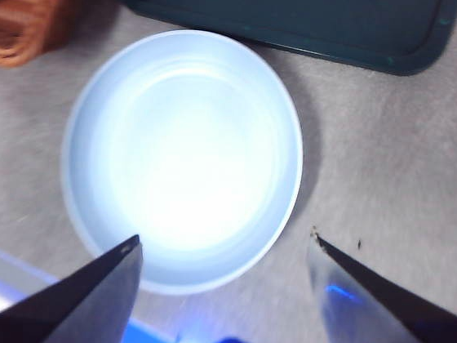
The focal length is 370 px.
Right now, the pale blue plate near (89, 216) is 226 mm from the gripper tips.
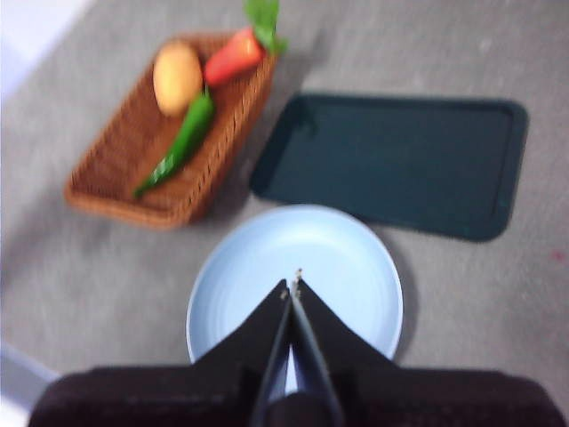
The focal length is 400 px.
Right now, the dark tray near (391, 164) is 313 mm from the gripper tips.
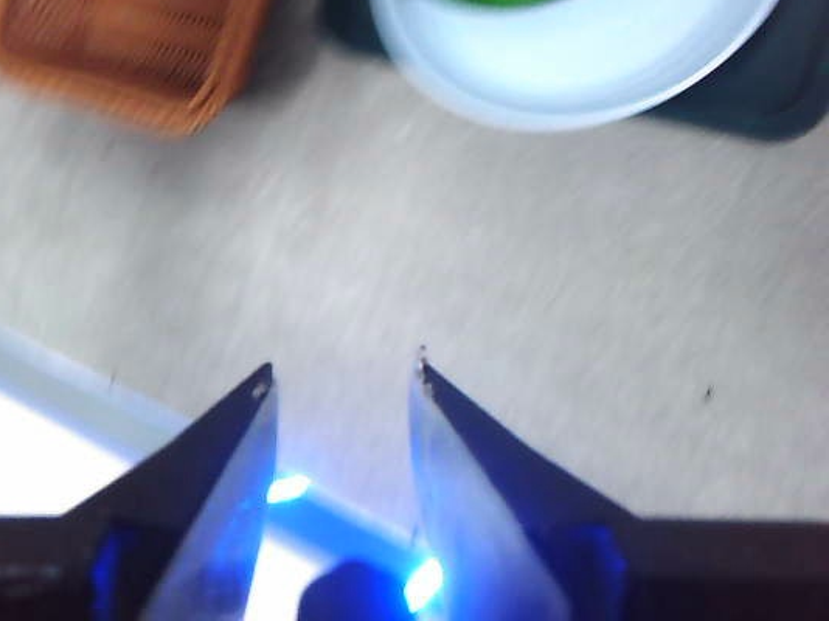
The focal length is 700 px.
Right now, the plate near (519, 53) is 289 mm from the gripper tips.
